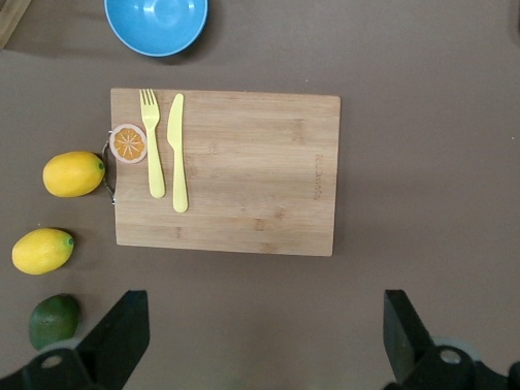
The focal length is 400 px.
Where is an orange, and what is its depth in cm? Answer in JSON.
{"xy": [127, 137], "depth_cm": 57.6}
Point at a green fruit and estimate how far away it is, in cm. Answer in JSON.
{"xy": [56, 316], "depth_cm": 59.1}
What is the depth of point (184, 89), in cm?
57.7
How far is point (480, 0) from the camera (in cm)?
54.4
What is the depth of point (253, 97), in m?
0.564
